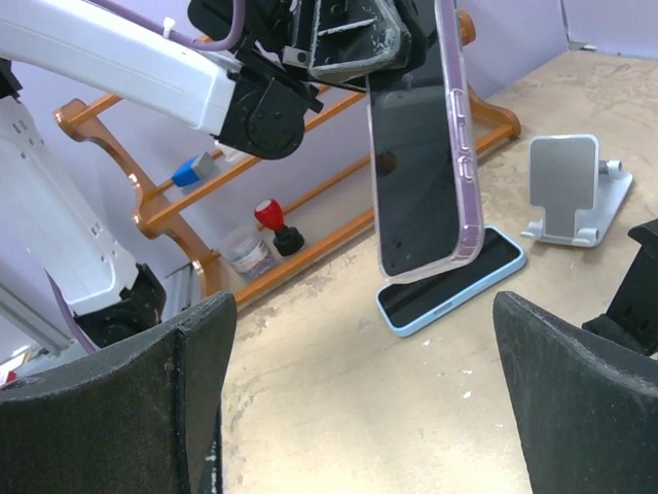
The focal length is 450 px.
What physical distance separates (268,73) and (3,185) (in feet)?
0.79

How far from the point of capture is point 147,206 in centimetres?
59.9

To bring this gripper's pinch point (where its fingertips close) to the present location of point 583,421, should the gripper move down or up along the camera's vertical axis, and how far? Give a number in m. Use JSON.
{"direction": "down", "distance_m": 0.017}

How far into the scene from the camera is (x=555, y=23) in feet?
2.46

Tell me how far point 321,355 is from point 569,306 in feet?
0.81

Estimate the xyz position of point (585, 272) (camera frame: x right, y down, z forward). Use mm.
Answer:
(229, 22, 378)

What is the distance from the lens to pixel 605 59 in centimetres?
64.7

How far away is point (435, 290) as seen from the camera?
44.0 cm

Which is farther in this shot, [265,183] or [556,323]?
[265,183]

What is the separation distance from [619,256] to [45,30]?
48.5 centimetres

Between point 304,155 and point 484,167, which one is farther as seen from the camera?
point 304,155

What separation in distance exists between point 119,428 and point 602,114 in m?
0.64

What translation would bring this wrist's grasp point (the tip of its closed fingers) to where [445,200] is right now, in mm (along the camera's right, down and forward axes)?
(36, -37, 30)

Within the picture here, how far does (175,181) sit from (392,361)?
1.287ft

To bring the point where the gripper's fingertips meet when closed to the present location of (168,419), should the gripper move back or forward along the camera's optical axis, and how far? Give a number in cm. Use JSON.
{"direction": "back", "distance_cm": 4.7}

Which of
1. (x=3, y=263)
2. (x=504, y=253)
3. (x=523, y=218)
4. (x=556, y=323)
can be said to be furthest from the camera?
(x=3, y=263)

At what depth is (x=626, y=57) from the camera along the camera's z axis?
25.83 inches

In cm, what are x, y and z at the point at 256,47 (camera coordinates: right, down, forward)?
(-5.7, -15.9, 36.4)

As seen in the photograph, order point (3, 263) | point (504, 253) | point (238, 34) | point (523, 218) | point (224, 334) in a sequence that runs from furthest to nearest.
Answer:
point (3, 263) → point (523, 218) → point (504, 253) → point (238, 34) → point (224, 334)

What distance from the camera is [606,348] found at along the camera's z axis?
0.09 meters

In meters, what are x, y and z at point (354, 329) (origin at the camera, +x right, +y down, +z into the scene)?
(0.028, 0.089, 0.477)

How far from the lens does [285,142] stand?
0.38 meters

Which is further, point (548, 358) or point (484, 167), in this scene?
point (484, 167)

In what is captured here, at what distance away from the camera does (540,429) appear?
0.10m

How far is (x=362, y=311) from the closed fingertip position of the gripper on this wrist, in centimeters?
34.8

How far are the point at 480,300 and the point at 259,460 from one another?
0.830 feet

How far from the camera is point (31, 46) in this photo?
338mm
